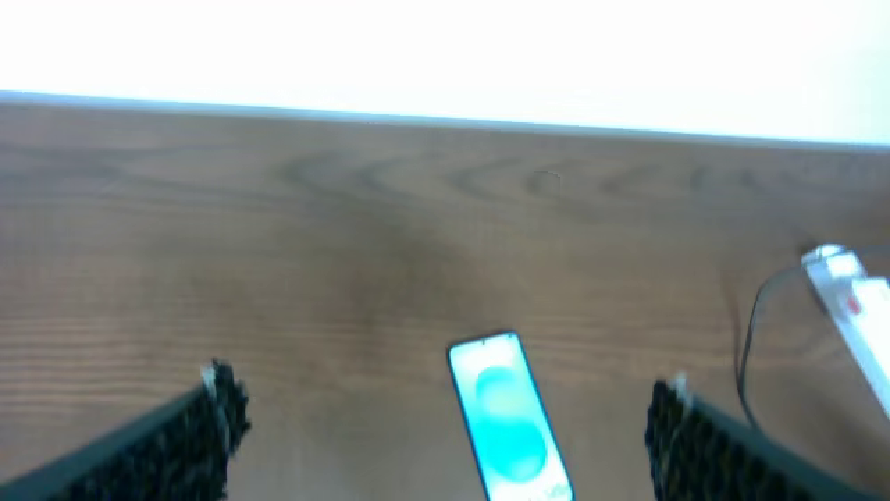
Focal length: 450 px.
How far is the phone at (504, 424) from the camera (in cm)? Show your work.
Real size: about 7.2 cm
Endpoints: (470, 435), (545, 412)
Size in the image = sqrt((545 - 470)^2 + (435 - 412)^2) = 78 px
Distance = focal length * real size / size in the image = 450 * 7.2 / 78 = 41.5 cm
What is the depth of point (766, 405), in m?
0.467
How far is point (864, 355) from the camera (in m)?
0.506
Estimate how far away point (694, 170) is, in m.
0.628
